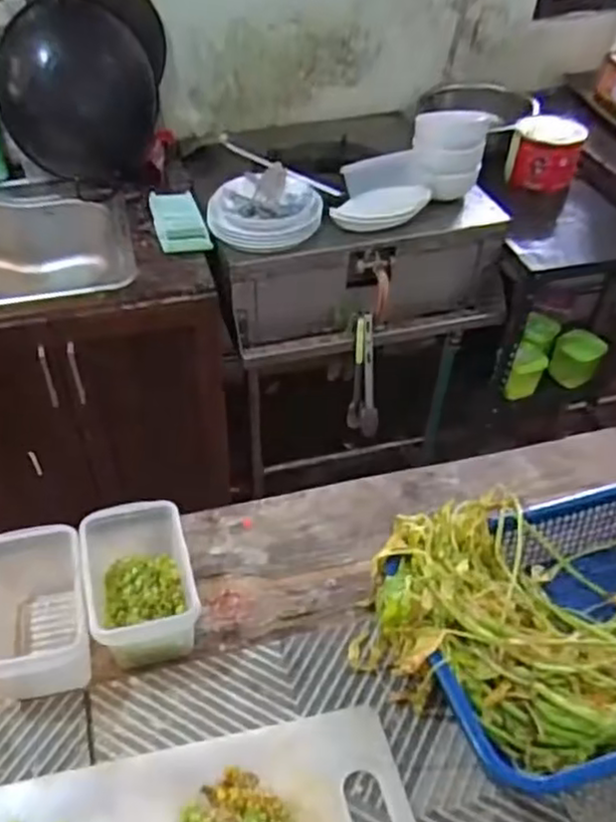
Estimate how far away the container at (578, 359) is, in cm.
162.9
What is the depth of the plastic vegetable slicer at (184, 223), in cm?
149.2
